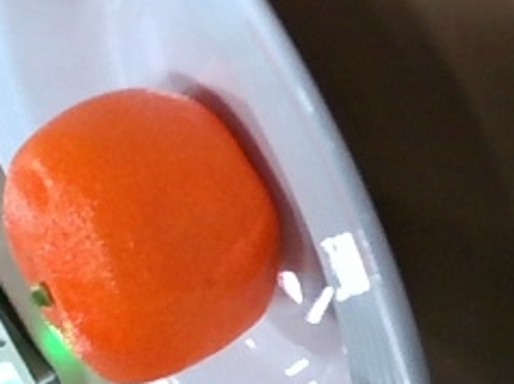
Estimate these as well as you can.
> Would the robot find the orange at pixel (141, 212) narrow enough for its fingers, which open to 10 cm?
yes
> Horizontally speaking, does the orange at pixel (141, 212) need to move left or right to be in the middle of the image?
right
